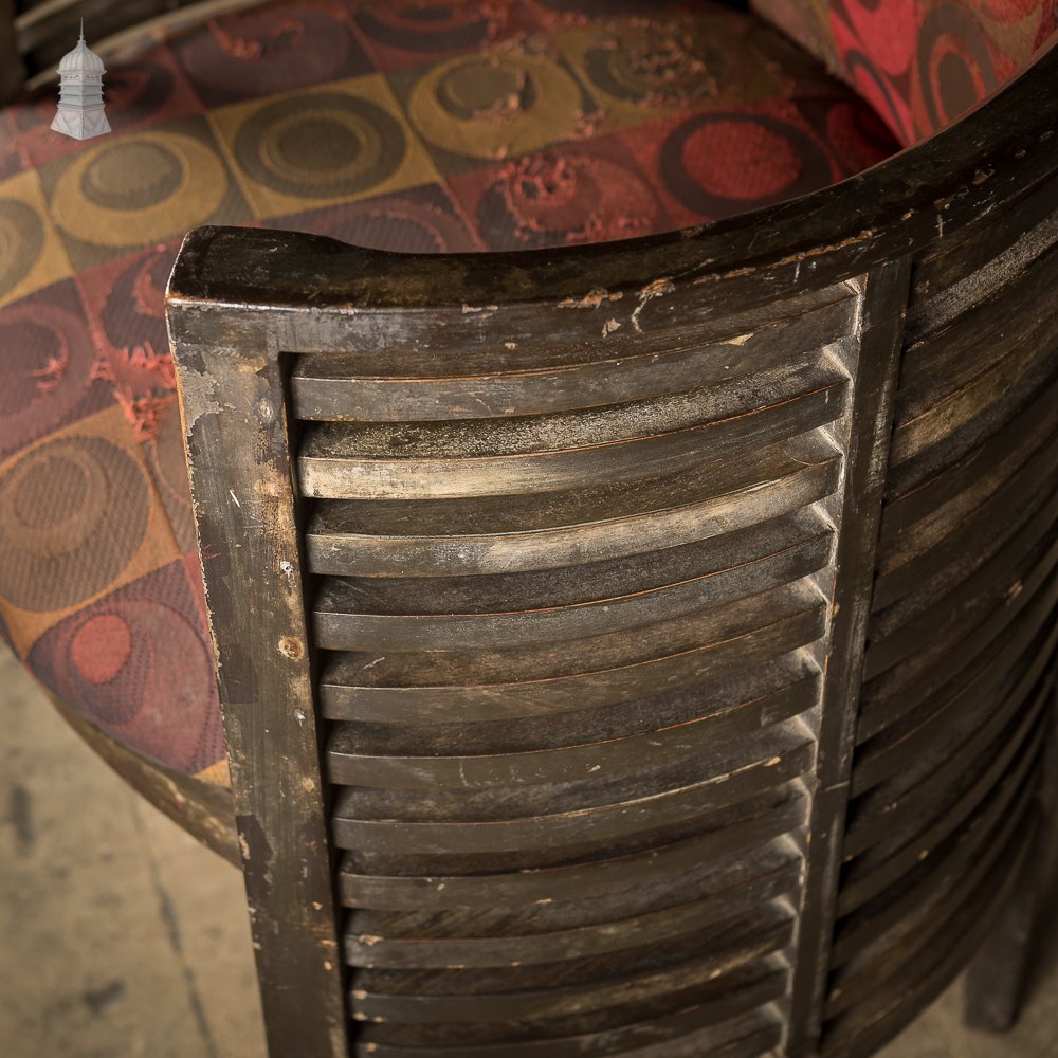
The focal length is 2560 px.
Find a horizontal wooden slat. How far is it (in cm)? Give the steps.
Pixel: (553, 370)
Edges: (295, 400), (850, 332)
Size in the image = sqrt((850 - 295)^2 + (400 - 332)^2) = 559 px
Real size: about 19.0 cm
Distance = focal length * real size / size in the image = 2560 * 19.0 / 559 = 87.0 cm
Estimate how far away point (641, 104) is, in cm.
123.2
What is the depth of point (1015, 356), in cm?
97.1
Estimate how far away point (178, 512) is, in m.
1.121
